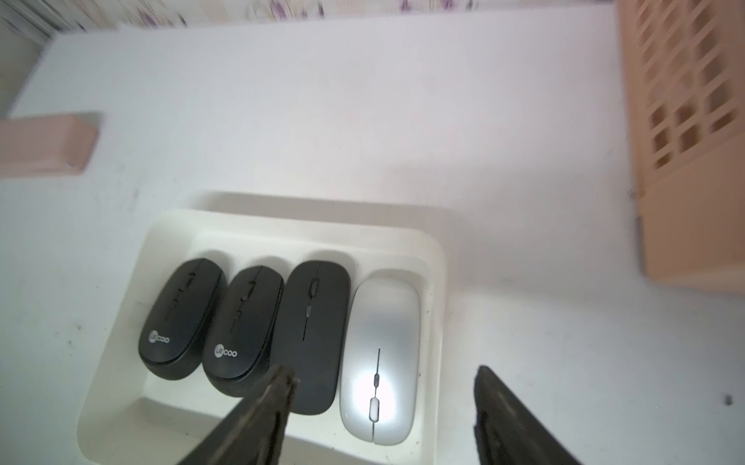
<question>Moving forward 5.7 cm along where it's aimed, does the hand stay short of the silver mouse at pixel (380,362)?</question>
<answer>Yes</answer>
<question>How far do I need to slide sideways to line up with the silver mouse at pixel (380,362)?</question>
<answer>Right: 0.3 cm</answer>
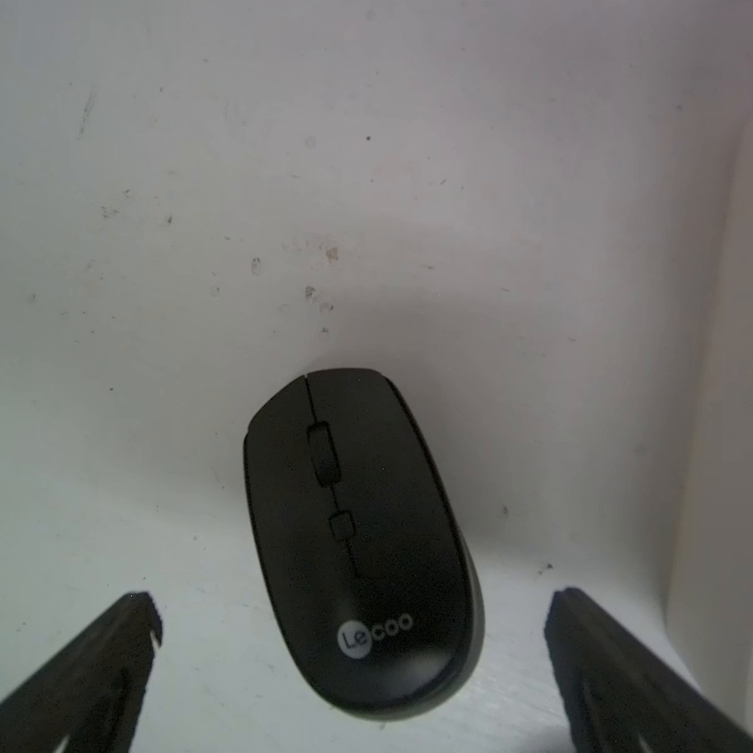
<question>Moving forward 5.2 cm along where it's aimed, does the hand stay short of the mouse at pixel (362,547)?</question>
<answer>No</answer>
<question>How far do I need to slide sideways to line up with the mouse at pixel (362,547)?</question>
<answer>Right: 0.2 cm</answer>
